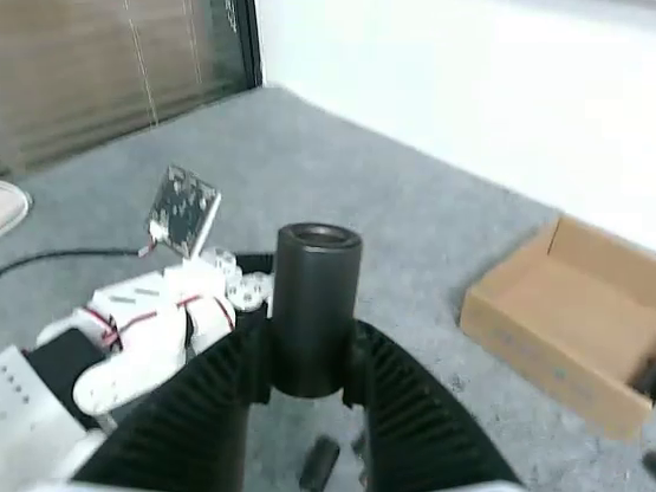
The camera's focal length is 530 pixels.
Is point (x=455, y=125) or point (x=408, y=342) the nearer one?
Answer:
point (x=408, y=342)
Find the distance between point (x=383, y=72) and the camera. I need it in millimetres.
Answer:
671
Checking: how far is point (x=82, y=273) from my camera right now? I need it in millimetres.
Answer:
528
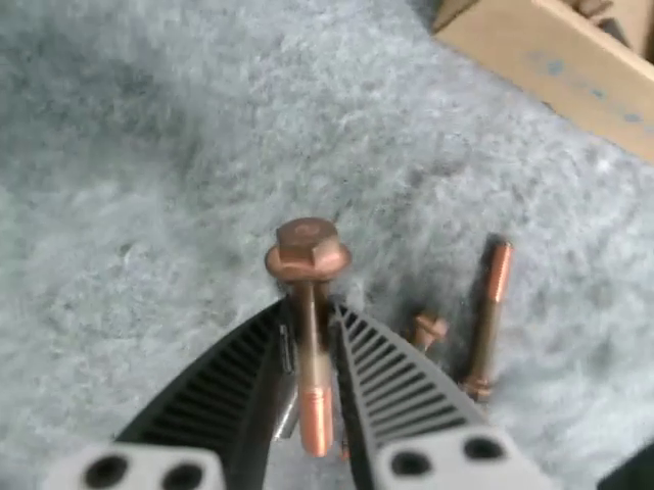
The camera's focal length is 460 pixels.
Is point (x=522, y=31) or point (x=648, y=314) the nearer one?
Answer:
point (x=522, y=31)
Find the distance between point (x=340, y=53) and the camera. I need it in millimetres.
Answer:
197
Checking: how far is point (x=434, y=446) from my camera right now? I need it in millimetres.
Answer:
73
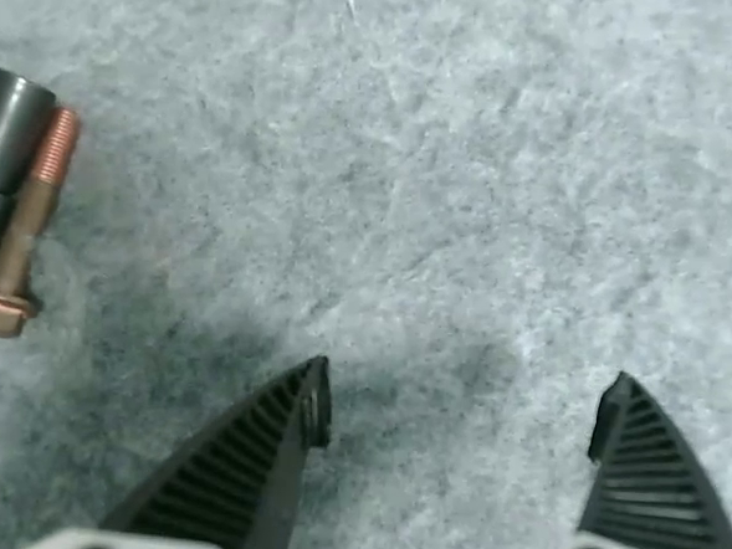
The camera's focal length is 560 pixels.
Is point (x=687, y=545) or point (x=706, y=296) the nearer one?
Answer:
point (x=687, y=545)
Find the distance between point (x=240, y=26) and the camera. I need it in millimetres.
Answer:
190
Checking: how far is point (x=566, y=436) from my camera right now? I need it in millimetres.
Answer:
145
